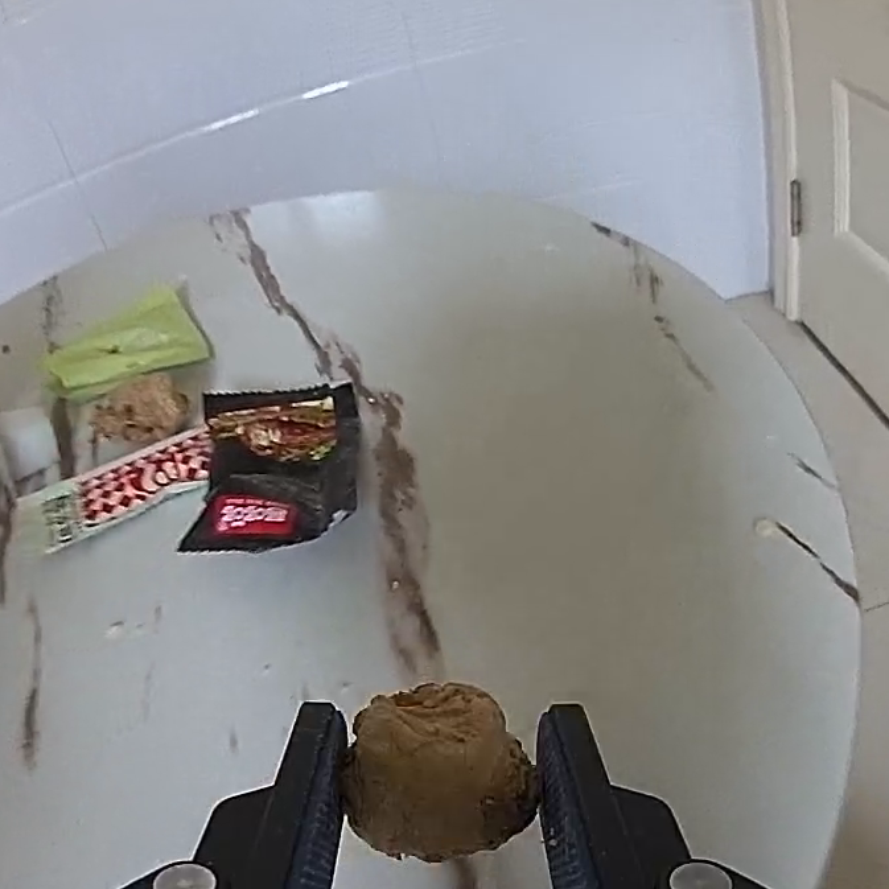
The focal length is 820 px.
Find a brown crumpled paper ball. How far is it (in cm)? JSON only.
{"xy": [439, 786], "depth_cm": 10.7}
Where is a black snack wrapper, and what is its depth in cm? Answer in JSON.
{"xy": [278, 469], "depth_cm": 24.2}
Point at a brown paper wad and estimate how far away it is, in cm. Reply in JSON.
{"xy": [139, 406], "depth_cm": 29.1}
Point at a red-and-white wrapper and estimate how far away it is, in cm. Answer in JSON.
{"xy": [126, 502], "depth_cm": 25.7}
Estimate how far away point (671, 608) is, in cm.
18.5
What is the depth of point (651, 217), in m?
1.367
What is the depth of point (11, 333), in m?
0.414
